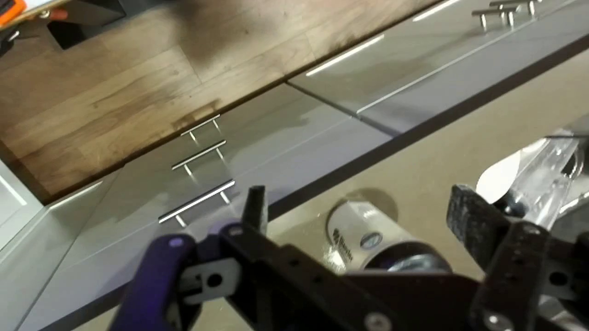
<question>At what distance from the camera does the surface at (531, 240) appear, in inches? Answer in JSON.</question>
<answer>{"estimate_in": 4.1}</answer>
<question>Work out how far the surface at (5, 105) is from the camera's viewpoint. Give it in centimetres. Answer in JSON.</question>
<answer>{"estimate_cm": 105.5}</answer>
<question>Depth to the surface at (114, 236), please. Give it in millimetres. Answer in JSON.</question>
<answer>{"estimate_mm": 609}</answer>
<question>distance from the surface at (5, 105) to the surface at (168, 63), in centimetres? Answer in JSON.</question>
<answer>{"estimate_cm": 51.5}</answer>
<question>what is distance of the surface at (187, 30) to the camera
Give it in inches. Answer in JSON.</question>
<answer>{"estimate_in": 41.9}</answer>
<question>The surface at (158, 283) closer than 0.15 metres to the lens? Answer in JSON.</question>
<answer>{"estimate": true}</answer>
